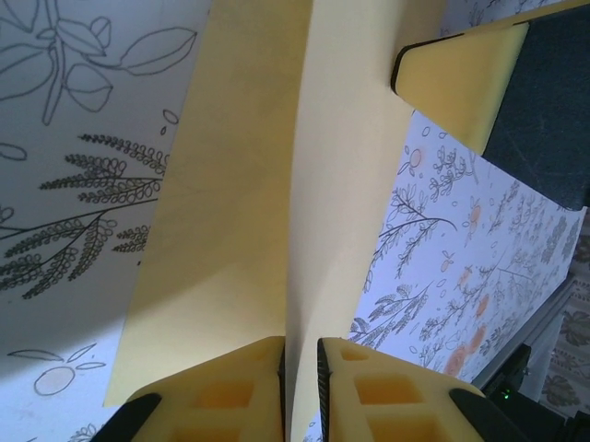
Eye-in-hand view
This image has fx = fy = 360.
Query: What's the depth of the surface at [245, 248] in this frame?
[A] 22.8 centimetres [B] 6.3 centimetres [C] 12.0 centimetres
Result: [C] 12.0 centimetres
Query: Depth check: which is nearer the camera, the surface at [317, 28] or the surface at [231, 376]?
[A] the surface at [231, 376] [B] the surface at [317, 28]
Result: [A] the surface at [231, 376]
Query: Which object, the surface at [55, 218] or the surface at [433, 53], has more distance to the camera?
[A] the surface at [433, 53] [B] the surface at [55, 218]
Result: [A] the surface at [433, 53]
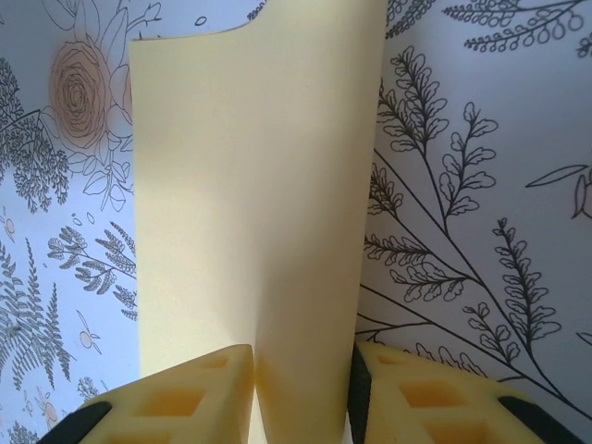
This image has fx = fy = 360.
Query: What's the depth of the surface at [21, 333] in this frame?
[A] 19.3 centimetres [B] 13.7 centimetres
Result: [A] 19.3 centimetres
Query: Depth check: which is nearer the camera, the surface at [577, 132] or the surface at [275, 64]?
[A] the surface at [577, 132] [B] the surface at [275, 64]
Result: [A] the surface at [577, 132]
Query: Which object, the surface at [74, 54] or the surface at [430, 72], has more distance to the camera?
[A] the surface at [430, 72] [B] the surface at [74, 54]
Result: [B] the surface at [74, 54]
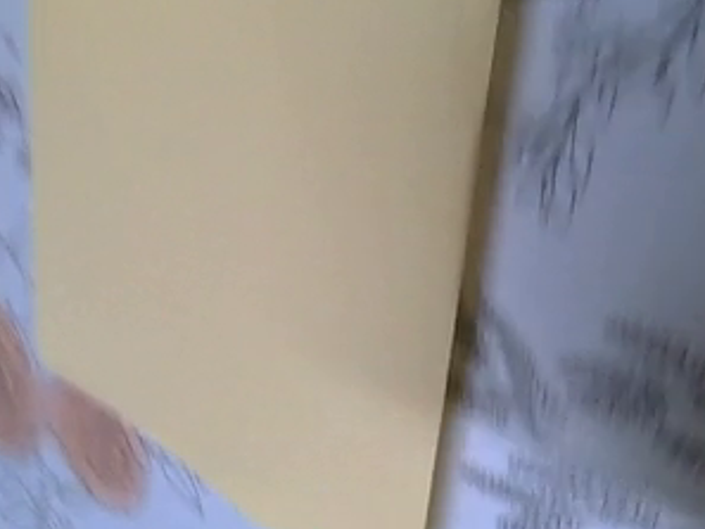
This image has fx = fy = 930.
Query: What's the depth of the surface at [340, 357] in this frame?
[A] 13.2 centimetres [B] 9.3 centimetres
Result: [A] 13.2 centimetres
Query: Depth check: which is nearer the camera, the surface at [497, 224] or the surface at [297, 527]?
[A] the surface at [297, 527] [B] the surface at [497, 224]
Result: [B] the surface at [497, 224]
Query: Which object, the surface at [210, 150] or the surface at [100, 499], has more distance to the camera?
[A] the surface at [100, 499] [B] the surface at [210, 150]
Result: [A] the surface at [100, 499]
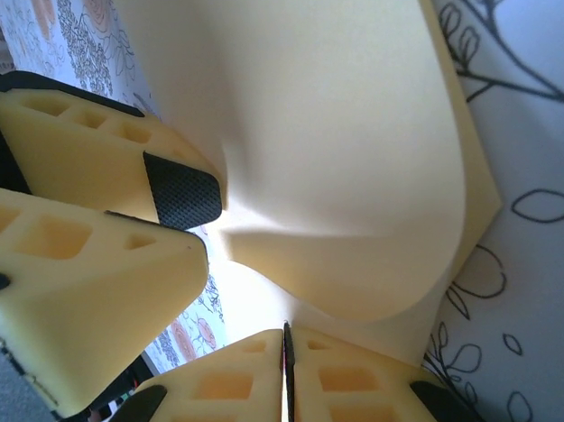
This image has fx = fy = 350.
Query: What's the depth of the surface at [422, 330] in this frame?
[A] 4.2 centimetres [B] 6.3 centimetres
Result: [B] 6.3 centimetres
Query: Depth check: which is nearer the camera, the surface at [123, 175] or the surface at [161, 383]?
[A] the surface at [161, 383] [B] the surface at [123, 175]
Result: [A] the surface at [161, 383]
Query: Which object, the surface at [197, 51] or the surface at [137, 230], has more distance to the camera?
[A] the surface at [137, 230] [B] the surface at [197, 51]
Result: [B] the surface at [197, 51]
